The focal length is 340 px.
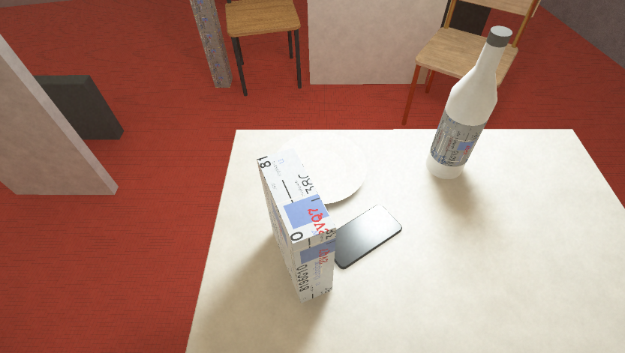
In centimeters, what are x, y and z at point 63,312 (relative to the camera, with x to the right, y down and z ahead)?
(-106.6, 58.5, 146.4)

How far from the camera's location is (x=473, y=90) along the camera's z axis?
21.73 inches

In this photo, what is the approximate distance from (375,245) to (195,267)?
3.970ft

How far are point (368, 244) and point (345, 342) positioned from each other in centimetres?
16.7

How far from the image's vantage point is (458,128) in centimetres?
60.2

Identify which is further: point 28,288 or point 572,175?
point 28,288

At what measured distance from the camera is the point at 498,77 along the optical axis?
1677mm

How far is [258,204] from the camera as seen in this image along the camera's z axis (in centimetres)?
67.7

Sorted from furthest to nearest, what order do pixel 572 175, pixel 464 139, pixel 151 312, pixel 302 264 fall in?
pixel 151 312 → pixel 572 175 → pixel 464 139 → pixel 302 264

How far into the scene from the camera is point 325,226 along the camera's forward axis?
408 millimetres

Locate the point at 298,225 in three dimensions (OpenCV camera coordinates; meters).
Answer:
(-0.017, 0.059, 0.410)

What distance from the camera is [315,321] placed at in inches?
21.15

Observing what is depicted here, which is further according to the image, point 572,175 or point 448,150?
point 572,175

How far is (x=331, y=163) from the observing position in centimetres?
73.5

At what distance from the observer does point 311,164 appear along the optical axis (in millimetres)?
735

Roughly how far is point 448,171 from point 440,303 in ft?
0.869

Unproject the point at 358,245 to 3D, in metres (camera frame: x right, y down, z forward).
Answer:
(0.081, 0.123, 0.608)

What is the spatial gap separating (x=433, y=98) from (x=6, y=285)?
8.321ft

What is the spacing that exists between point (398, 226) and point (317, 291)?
0.639 feet

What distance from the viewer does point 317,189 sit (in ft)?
2.274

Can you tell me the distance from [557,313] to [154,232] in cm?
165.1

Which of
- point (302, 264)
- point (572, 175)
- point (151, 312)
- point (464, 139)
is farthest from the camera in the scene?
point (151, 312)
